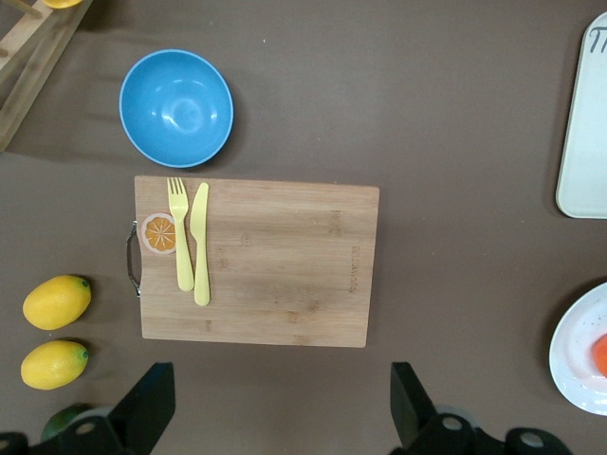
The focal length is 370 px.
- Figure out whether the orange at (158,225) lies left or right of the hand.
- left
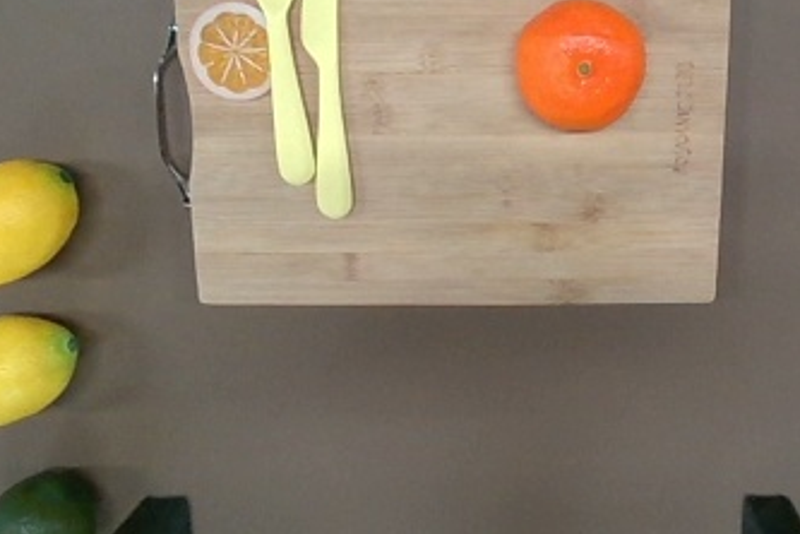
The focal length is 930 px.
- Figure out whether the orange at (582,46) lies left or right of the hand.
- right
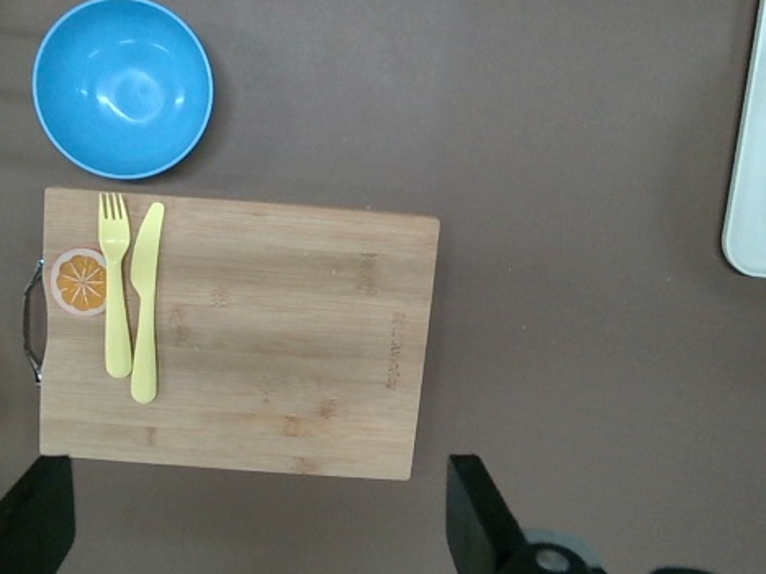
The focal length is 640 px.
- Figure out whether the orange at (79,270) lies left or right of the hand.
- left
